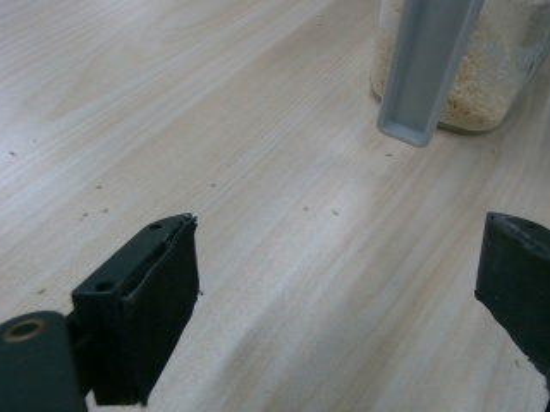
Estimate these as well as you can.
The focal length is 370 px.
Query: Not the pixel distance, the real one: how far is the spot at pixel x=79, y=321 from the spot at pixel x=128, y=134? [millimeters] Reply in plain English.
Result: About 137 mm, straight-line.
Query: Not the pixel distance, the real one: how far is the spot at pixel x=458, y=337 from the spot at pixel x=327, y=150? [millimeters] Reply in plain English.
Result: About 95 mm, straight-line.
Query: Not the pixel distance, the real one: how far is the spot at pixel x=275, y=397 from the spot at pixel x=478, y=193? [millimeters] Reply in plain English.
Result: About 116 mm, straight-line.
